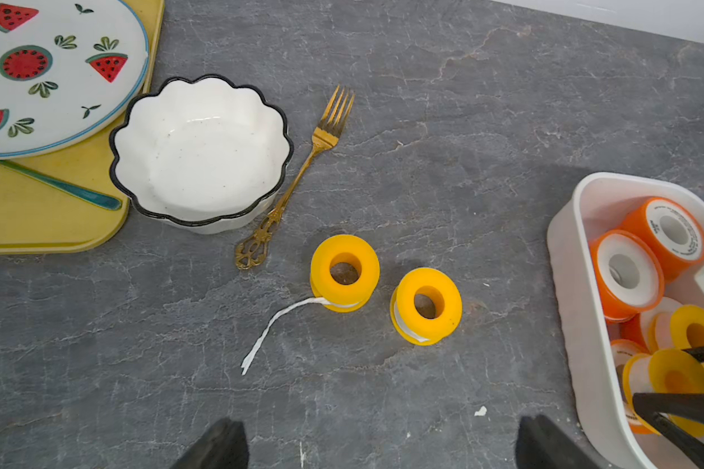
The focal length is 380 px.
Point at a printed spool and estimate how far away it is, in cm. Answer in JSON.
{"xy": [426, 282], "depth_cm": 32.4}
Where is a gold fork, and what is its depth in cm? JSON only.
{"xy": [251, 251], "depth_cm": 32.5}
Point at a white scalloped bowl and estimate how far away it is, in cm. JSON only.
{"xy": [202, 149], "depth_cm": 35.0}
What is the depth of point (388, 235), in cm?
36.3
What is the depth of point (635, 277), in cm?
34.0
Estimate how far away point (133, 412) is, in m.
0.266
